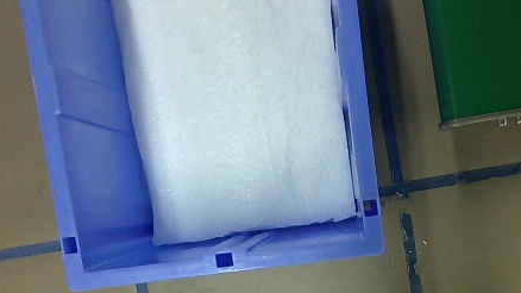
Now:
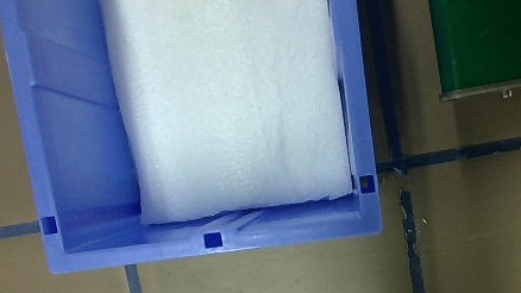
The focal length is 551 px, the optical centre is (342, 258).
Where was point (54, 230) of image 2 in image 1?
[74, 250]
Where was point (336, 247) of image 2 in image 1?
[339, 267]
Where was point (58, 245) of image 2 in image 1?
[78, 264]
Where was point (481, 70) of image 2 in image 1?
[477, 101]
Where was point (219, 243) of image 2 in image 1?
[230, 263]
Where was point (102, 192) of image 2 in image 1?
[118, 214]
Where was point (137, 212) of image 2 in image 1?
[149, 233]
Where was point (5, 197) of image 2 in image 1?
[23, 217]
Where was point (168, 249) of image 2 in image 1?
[181, 268]
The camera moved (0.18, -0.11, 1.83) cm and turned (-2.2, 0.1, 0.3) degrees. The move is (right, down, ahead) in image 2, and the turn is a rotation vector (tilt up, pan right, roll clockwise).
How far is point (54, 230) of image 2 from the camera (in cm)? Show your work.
Same point in image 1: (74, 250)
Lens distortion: small
Corrected for the turn = (74, 250) rotated by (2.2, -0.1, -0.3) degrees = (72, 230)
Disparity in x = 72 - 54 = 18 px
Pixels from centre = 72 - 342 = -270 px
Depth = (focal length × move right - pixels from centre × move ahead) / disparity = (551 × 0.18 - (-270) × 1.83) / 18 = (99.18 - (-494.1)) / 18 = 593.28 / 18 = 33.0 cm
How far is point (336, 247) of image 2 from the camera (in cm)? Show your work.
Same point in image 1: (339, 267)
Lens distortion: small
Corrected for the turn = (339, 267) rotated by (2.2, -0.1, -0.3) degrees = (338, 246)
Disparity in x = 338 - 336 = 2 px, too small to triangulate
Depth by eye ≈ 46.8 cm
